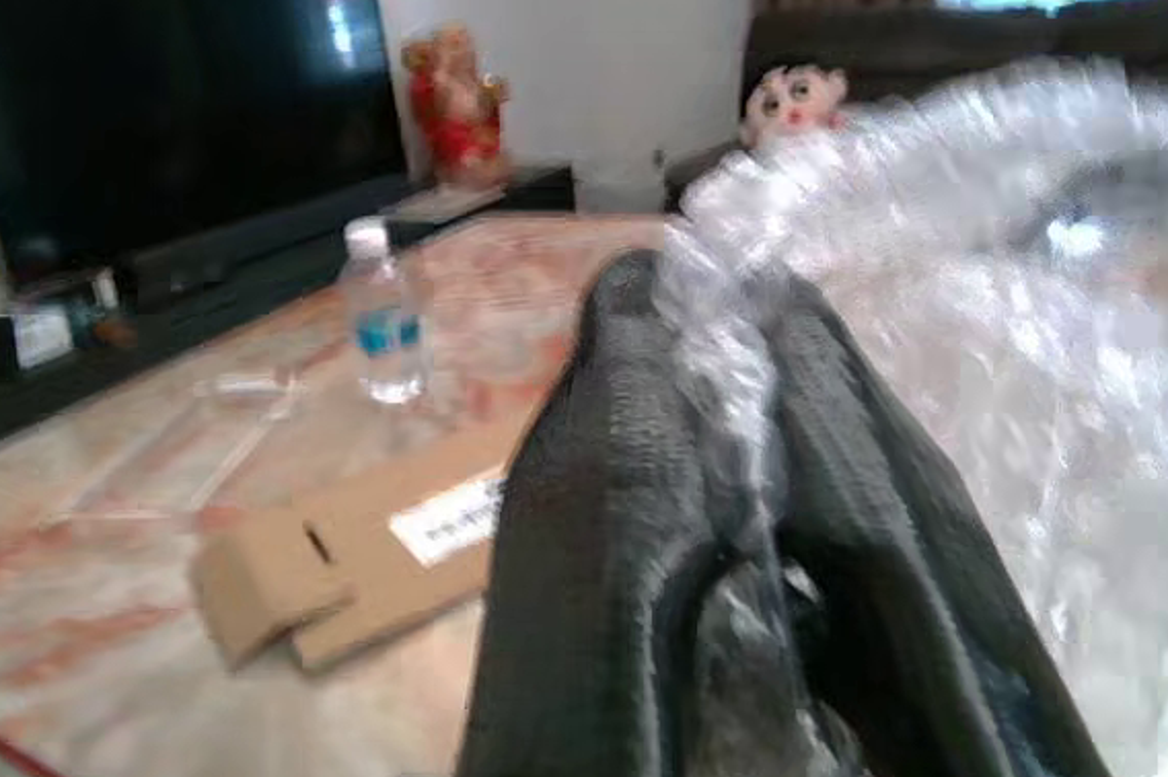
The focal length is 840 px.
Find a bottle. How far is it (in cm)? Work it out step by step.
Position in the image: (385, 323)
Edges: (368, 219), (397, 404)
Span in pixels = sqrt((397 - 368)^2 + (404 - 219)^2) = 187 px
Real span: about 14.0 cm
Depth = focal length * real span / span in pixels = 840 * 14.0 / 187 = 62.9 cm
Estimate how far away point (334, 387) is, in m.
0.68
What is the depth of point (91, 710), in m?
0.37
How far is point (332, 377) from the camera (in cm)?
70.0
